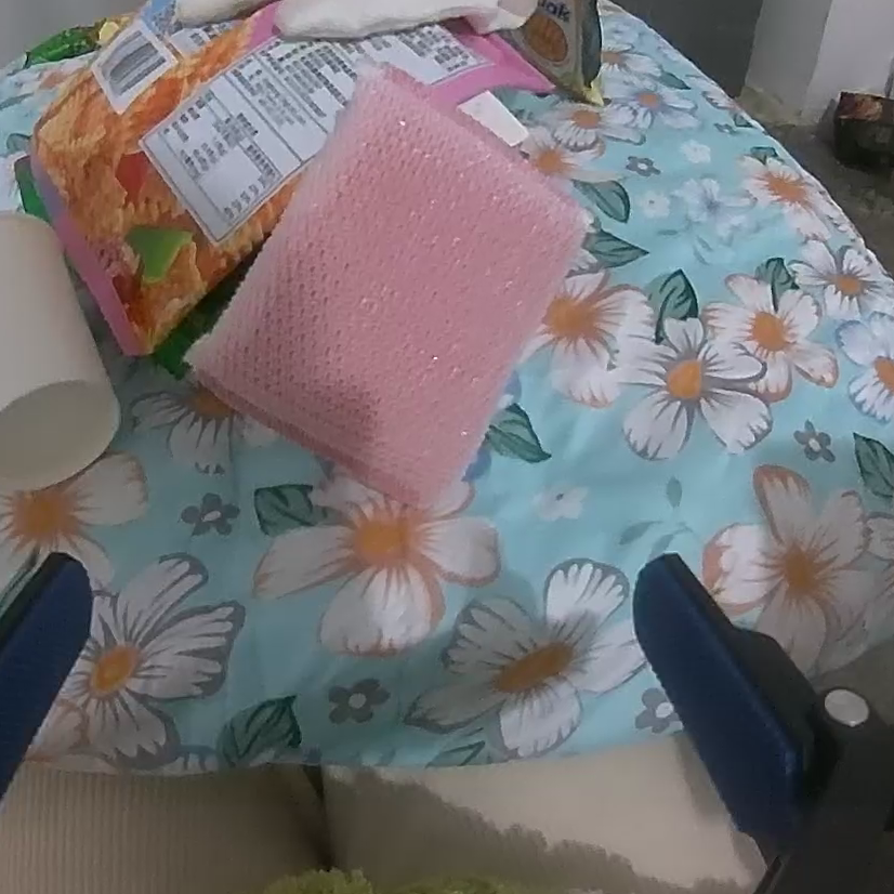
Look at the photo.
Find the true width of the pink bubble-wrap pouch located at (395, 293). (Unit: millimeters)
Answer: 81 mm
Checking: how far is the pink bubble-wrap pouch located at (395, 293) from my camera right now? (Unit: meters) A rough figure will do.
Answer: 0.18 m
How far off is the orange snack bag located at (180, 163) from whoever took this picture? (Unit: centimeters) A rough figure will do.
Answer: 22 cm
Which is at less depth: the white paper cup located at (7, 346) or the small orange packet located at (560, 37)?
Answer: The white paper cup
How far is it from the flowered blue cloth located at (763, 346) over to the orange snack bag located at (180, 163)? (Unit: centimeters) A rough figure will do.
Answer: 23 cm
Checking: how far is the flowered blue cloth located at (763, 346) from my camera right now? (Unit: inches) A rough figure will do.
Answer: 9 in
